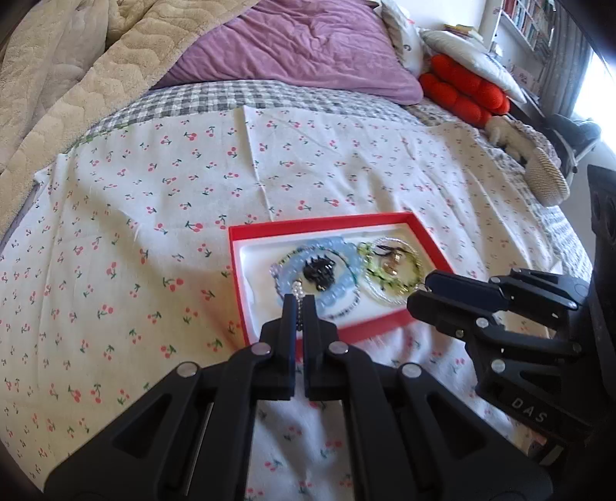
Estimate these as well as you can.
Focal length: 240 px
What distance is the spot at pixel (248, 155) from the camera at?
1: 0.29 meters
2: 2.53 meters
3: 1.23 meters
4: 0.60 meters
1
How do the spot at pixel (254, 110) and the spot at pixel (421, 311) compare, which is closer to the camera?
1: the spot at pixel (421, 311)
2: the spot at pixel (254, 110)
1
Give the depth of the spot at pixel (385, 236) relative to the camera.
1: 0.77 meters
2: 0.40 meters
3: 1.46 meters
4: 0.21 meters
4
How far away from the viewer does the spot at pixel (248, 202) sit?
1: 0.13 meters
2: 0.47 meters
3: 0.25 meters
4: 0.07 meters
3
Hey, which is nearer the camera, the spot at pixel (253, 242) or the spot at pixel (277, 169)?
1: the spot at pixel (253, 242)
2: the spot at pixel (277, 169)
1
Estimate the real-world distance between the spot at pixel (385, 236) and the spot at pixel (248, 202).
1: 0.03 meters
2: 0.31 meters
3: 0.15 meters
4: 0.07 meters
3
